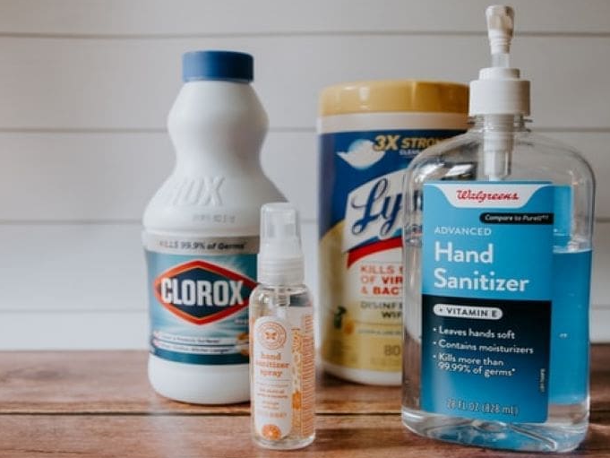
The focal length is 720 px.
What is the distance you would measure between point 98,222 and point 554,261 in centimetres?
51

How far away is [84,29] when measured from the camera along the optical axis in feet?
2.60

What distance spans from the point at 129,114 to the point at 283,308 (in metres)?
0.38

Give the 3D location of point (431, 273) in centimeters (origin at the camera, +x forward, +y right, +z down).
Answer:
(53, 9, 3)

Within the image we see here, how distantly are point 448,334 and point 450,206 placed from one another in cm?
9

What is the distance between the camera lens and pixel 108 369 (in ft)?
2.42

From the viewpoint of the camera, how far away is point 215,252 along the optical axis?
0.57m

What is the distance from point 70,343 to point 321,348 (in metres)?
0.31

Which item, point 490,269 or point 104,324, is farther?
point 104,324

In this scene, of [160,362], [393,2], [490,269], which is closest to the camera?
[490,269]

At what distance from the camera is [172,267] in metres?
0.58

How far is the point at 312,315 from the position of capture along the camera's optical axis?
1.73ft

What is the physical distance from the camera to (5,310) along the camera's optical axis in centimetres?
83

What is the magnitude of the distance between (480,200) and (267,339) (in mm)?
181

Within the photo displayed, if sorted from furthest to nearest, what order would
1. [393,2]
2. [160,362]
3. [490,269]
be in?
1. [393,2]
2. [160,362]
3. [490,269]

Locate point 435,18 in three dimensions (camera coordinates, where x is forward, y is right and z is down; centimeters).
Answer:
(77, 14, -23)

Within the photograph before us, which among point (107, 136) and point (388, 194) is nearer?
point (388, 194)

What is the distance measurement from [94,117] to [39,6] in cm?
13

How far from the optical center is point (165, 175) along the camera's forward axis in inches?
31.8

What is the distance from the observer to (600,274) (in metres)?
0.81

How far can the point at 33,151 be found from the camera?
81 centimetres

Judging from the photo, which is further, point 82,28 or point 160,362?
point 82,28

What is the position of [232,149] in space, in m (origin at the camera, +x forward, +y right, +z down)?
(0.60, -0.06, -0.07)
